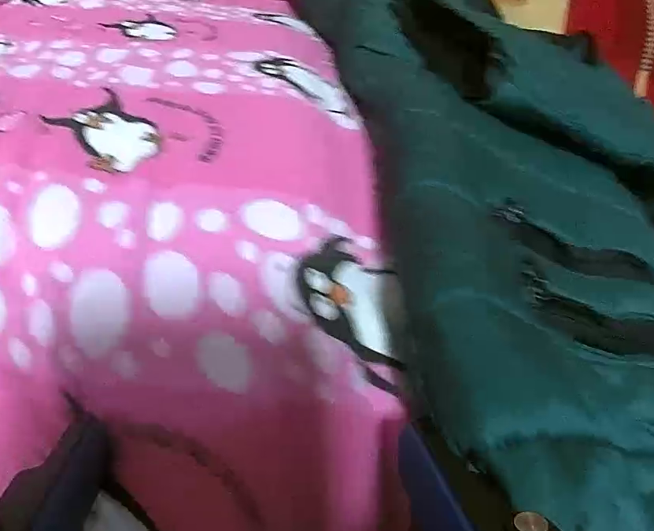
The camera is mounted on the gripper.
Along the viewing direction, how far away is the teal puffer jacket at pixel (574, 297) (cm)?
16.7 centimeters
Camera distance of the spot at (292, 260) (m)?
0.148 meters
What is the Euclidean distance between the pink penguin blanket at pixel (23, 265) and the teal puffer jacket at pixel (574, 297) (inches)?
7.4 inches
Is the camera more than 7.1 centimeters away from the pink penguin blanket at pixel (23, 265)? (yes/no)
Yes
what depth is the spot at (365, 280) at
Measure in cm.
15.5 centimeters
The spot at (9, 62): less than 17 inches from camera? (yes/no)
Yes
